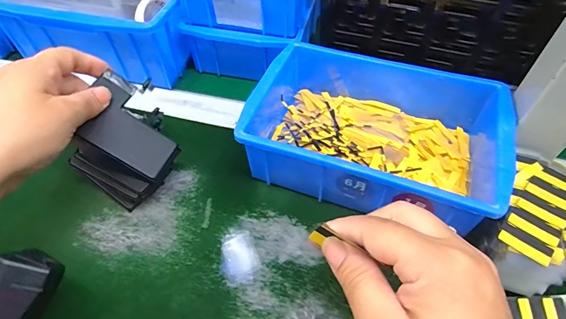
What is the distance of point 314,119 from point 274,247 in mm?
126

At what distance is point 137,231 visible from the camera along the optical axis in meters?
0.282

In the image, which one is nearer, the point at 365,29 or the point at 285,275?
the point at 285,275

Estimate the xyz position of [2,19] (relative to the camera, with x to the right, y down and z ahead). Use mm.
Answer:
(-308, -153, 385)

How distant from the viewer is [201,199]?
30.2cm

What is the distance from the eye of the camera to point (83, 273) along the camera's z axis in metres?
0.258

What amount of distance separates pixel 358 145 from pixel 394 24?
0.121 meters

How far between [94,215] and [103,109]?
0.296 feet

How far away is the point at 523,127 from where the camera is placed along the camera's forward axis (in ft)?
0.869

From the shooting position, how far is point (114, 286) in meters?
0.253

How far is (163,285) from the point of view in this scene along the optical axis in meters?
0.254

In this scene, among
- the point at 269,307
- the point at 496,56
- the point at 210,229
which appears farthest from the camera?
the point at 496,56

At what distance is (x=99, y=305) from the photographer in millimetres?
246

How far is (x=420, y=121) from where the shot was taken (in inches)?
13.18

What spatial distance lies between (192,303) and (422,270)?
6.70 inches

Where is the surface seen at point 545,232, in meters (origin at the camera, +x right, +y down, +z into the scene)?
(0.170, 0.047, 0.226)

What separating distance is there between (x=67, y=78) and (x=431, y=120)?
1.023ft

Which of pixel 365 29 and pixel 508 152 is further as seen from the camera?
pixel 365 29

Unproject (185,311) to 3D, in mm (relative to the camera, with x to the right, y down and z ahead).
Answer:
(-68, 106, 244)

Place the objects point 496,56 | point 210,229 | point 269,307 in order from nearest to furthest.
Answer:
point 269,307 → point 210,229 → point 496,56

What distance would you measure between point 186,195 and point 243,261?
82 mm

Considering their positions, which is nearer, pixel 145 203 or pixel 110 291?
pixel 110 291

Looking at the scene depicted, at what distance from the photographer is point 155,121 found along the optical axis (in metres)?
0.331
